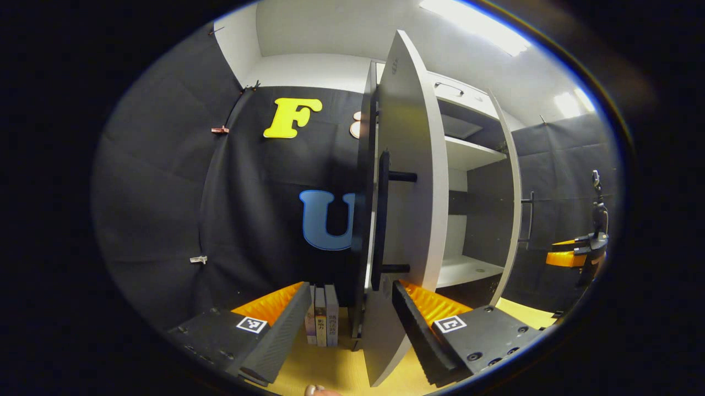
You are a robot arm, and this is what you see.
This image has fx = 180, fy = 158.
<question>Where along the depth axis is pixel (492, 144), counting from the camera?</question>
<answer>463 millimetres, roughly.</answer>
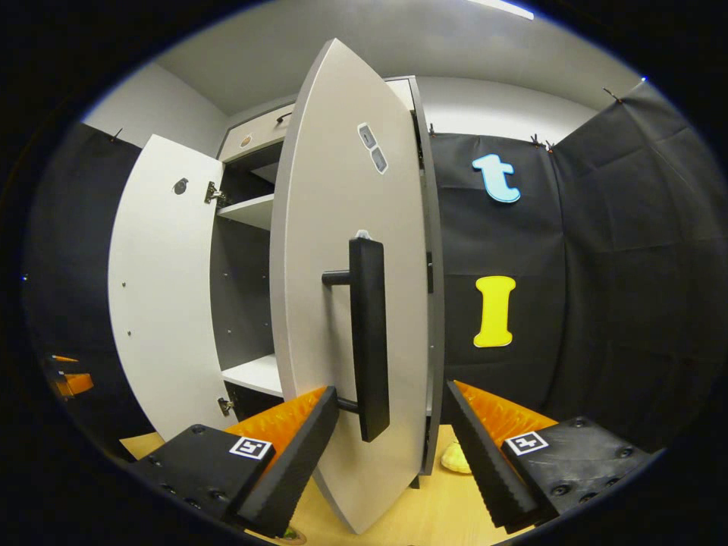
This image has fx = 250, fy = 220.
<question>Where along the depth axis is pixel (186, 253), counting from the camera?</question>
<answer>426 millimetres, roughly.</answer>
